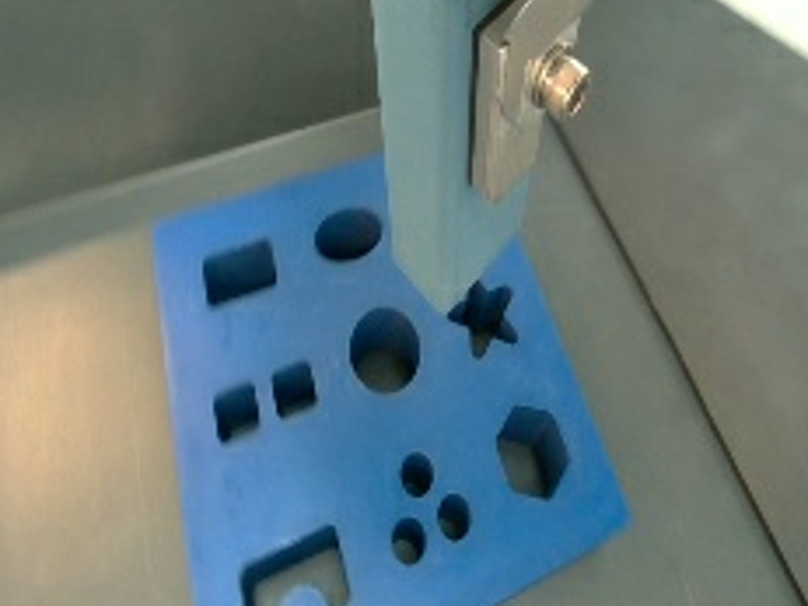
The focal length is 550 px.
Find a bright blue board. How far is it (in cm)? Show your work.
Position in the image: (288, 464)
Edges: (180, 474), (564, 355)
Size in the image = sqrt((564 - 180)**2 + (474 - 355)**2) = 402 px
Actual size ~ 22.7 cm
Distance = focal length * actual size / size in the image = 550 * 22.7 / 402 = 31.1 cm
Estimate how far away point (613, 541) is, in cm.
34.9
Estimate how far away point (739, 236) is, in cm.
38.5
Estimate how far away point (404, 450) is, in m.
0.307
